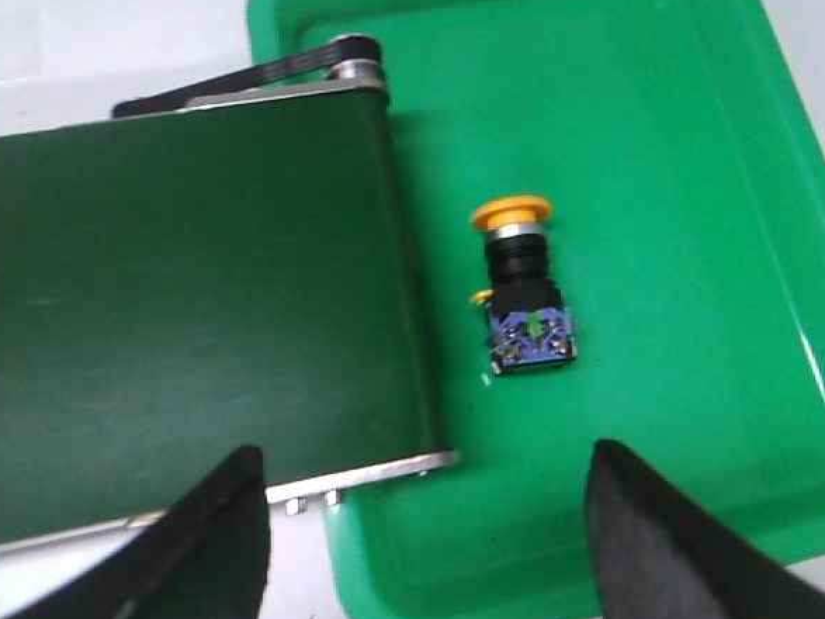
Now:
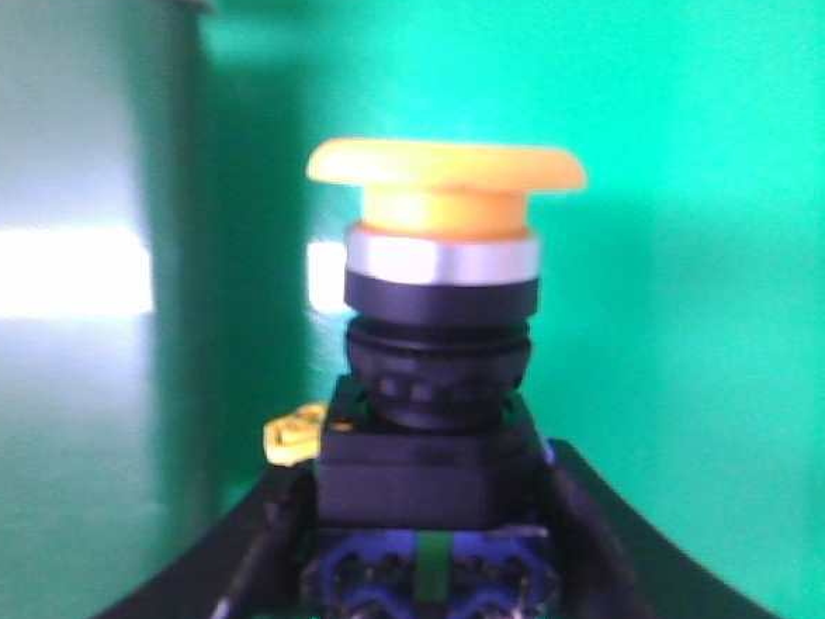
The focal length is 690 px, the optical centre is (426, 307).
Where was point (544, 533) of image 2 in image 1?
on the gripper
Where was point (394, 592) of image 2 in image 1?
moved
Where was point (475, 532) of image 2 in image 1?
moved
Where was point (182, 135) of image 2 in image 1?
[378, 143]
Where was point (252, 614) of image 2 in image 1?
on the gripper
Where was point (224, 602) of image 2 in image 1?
on the gripper
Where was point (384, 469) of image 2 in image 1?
moved
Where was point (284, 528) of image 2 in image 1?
on the gripper
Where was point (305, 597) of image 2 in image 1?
on the gripper
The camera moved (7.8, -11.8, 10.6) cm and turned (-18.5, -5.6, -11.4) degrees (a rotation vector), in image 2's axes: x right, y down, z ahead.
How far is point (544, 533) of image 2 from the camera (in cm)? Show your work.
Same point in image 1: it moves with the camera, so can't triangulate
Depth by eye: about 8.2 cm
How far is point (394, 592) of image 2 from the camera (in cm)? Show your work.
Same point in image 1: it moved, so can't triangulate
Depth by eye: about 9.0 cm
